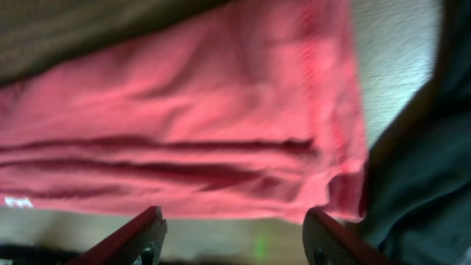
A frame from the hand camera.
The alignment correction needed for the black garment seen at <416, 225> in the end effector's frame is 11.8 cm right and 4.8 cm down.
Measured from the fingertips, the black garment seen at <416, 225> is 13.5 cm away.
